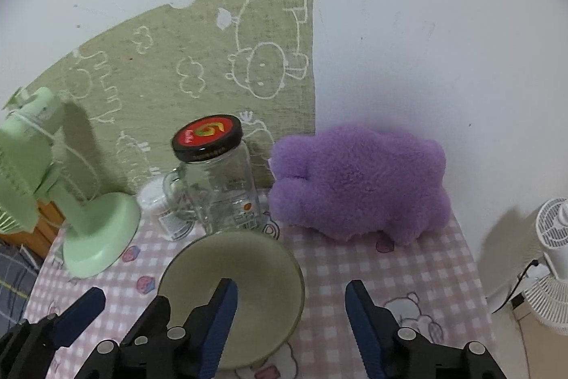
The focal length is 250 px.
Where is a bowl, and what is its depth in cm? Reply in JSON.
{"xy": [267, 274], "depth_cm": 21.8}
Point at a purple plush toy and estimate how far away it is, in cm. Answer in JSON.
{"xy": [347, 181], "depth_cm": 25.3}
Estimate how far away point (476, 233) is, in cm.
45.0
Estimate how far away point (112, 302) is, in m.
0.25
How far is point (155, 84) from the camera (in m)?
0.25
